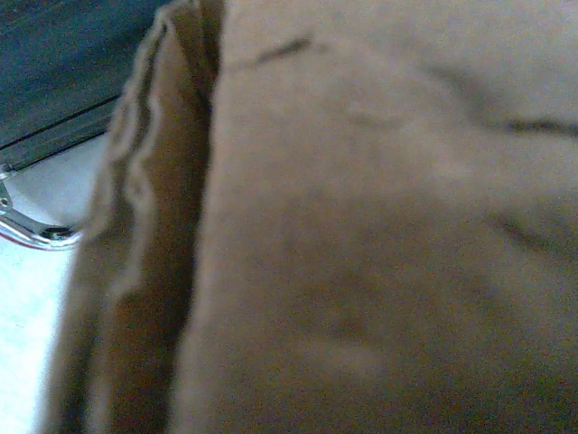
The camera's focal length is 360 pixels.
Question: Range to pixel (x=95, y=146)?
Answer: 14.7cm

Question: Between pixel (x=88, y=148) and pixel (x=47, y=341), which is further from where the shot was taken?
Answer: pixel (x=47, y=341)

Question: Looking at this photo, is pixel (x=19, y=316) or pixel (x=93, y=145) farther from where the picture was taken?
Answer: pixel (x=19, y=316)

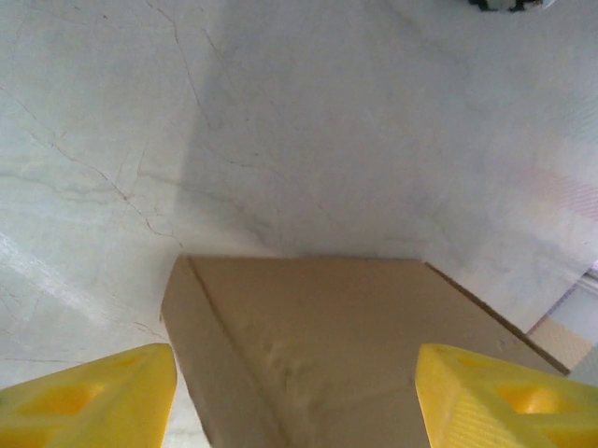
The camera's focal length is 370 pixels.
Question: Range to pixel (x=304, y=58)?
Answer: 24.1cm

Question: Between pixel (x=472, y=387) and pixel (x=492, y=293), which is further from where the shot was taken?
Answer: pixel (x=492, y=293)

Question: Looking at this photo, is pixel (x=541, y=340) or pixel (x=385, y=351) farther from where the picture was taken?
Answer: pixel (x=541, y=340)

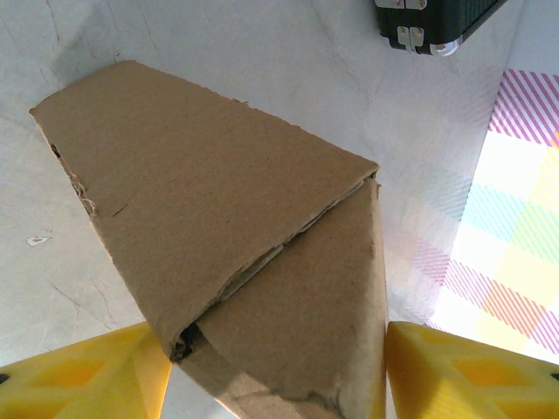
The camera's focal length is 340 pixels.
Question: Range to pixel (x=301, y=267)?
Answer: 7.4cm

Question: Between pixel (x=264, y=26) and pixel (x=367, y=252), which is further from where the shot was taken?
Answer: pixel (x=264, y=26)

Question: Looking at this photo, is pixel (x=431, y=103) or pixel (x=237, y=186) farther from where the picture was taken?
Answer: pixel (x=431, y=103)

